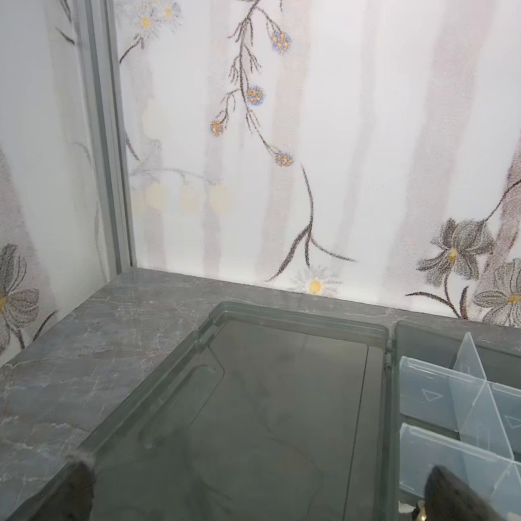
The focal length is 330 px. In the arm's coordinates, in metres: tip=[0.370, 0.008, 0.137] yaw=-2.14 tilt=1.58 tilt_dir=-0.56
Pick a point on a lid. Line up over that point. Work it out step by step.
Lid: at (260, 406)
Spot straight below the gripper: below the picture
Offset right in the picture: about 0.012 m
Offset up in the picture: about 0.152 m
Picture right, in the arm's axes = (cos(yaw), sin(yaw)) = (cos(-2.14), sin(-2.14)) = (-0.539, -0.842)
Picture up, in the arm's axes = (-sin(yaw), cos(yaw)) = (0.842, -0.539)
Move = offset right * picture right + offset up * picture up = 0.012 * (-0.539, -0.842) + 0.152 * (0.842, -0.539) = (0.122, -0.092) m
New position = tip + move = (0.370, 0.008) + (0.122, -0.092) = (0.492, -0.084) m
Length of the move = sqrt(0.122^2 + (-0.092)^2) = 0.153 m
Lined up before the move (within 0.02 m)? 0.153 >= 0.02, so no
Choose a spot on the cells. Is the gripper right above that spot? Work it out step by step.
Cells: at (493, 416)
Spot straight below the gripper: below the picture
Offset right in the picture: about 0.174 m
Offset up in the picture: about 0.110 m
Picture right, in the arm's axes = (cos(yaw), sin(yaw)) = (cos(-2.14), sin(-2.14)) = (-0.539, -0.842)
Picture up, in the arm's axes = (-sin(yaw), cos(yaw)) = (0.842, -0.539)
Move = offset right * picture right + offset up * picture up = 0.174 * (-0.539, -0.842) + 0.110 * (0.842, -0.539) = (-0.001, -0.206) m
New position = tip + move = (0.370, 0.008) + (-0.001, -0.206) = (0.369, -0.198) m
Length of the move = sqrt((-0.001)^2 + (-0.206)^2) = 0.206 m
Lined up (within 0.02 m)? 0.206 >= 0.02, so no
